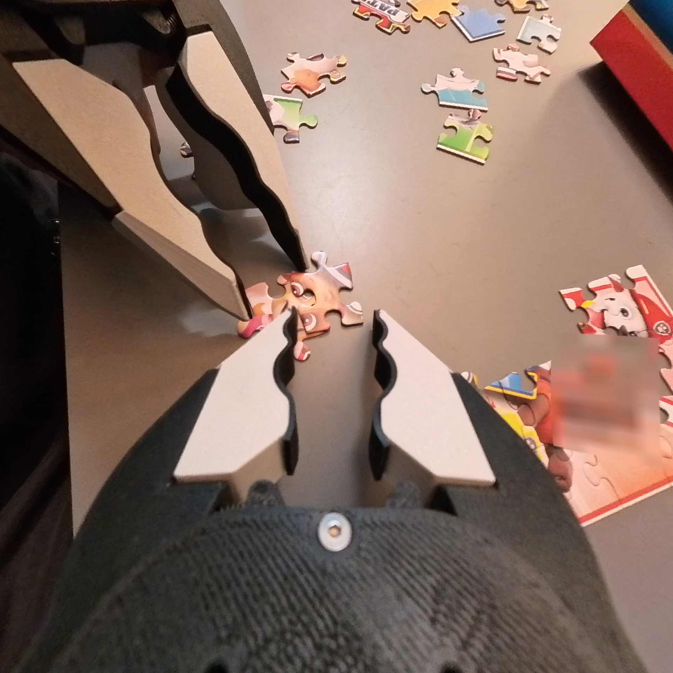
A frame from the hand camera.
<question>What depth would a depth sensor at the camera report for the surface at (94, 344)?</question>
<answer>around 14.4 cm</answer>
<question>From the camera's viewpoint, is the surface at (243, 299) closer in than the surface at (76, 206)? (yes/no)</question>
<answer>yes</answer>
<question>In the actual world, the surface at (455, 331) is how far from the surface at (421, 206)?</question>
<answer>around 8.7 cm</answer>
